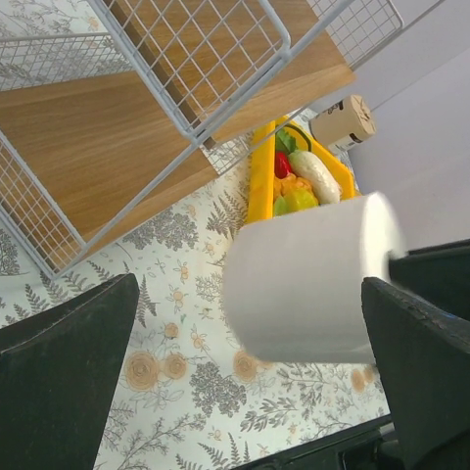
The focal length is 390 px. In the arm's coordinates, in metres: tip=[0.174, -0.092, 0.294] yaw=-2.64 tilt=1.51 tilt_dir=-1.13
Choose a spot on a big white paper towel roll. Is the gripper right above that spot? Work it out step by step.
Big white paper towel roll: at (297, 266)
Where the gripper would land: (14, 396)
Error right in the picture ≈ 0.067 m
Error up in the picture ≈ 0.048 m
Picture right, in the arm's axes = (cos(yaw), sin(yaw)) = (cos(-2.64), sin(-2.64)) = (-0.877, -0.481)
Picture up, in the arm's axes = (-sin(yaw), cos(yaw)) = (0.481, -0.877)
Move = error right × picture right + error up × picture up = 0.067 × (-0.877, -0.481) + 0.048 × (0.481, -0.877) = (-0.036, -0.074) m
Target = tip + move = (0.174, -0.092) + (-0.036, -0.074) = (0.138, -0.166) m
Length of the move = √((-0.036)² + (-0.074)²) = 0.082 m
Lined up (within 0.02 m)? 0.082 ≥ 0.02, so no
